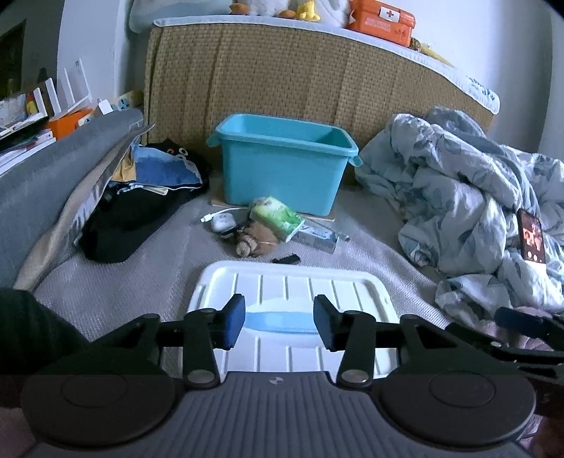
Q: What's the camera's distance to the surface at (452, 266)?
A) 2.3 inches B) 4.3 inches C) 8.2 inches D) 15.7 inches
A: D
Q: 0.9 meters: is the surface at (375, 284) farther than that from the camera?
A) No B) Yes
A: A
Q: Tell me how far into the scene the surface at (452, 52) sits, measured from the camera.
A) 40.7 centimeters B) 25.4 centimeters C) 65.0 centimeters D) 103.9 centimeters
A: C
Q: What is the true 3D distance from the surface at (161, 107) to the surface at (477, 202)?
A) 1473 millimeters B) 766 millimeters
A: B
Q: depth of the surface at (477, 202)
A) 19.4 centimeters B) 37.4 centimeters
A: B
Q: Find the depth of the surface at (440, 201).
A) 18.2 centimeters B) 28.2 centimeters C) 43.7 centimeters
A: C
